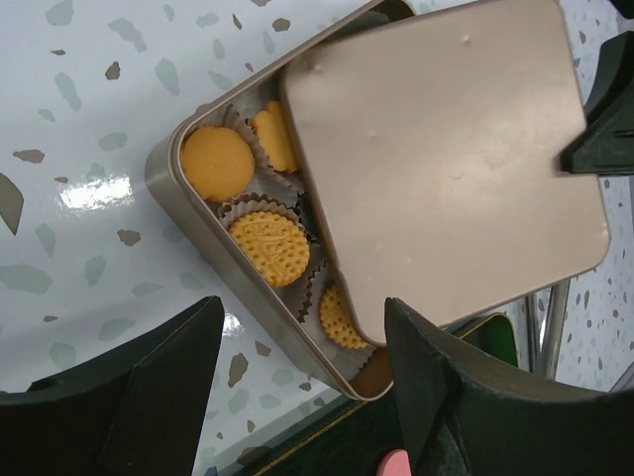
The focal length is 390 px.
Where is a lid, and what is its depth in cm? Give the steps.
Position in the image: (432, 121)
Endpoints: (315, 206), (585, 123)
Apparent size = sqrt((585 - 315)^2 + (206 - 123)^2) = 282 px
Physical size: about 17.8 cm
Depth = focal length * physical size / apparent size = 390 * 17.8 / 282 = 24.6 cm
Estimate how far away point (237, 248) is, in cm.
17.4
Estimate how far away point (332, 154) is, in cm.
22.7
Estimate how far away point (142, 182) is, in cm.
20.3
